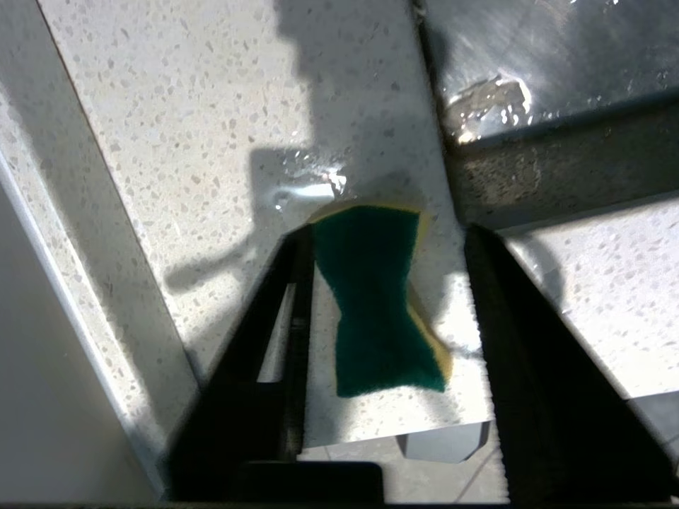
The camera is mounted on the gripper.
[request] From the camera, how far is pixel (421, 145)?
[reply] About 20.3 cm.
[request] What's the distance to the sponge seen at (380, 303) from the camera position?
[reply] About 20.5 cm.
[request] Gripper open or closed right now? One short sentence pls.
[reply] The gripper is open.
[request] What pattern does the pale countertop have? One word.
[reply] Speckled
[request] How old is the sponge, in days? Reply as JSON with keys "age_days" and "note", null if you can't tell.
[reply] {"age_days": null, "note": "can't tell the sponge's age from a photo"}
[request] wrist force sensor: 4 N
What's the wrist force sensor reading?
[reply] It reads 4 N.
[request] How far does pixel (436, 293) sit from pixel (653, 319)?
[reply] About 10.3 cm.
